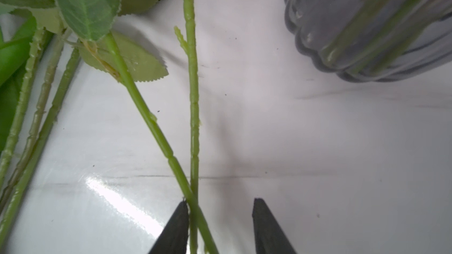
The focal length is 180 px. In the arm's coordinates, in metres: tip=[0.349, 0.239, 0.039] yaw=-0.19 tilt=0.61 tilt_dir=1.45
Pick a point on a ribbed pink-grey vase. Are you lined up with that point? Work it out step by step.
Ribbed pink-grey vase: pixel (385, 19)
Going straight down, the gripper lands at: (222, 198)
Offset right in the image ~ 0.064 m
Offset up in the image ~ 0.081 m
Image right, in the arm's axes = (cos(yaw), sin(yaw)) = (cos(-0.19), sin(-0.19)) = (0.982, -0.189)
Image up, in the arm's axes = (-sin(yaw), cos(yaw)) = (0.189, 0.982)
Move = offset right * image right + offset up * image up = 0.064 * (0.982, -0.189) + 0.081 * (0.189, 0.982) = (0.078, 0.067) m
Target = tip + move = (0.349, 0.239) + (0.078, 0.067) = (0.427, 0.306) m
Distance to move = sqrt(0.078**2 + 0.067**2) = 0.103 m
Lined up (within 0.02 m)? 0.103 >= 0.02, so no
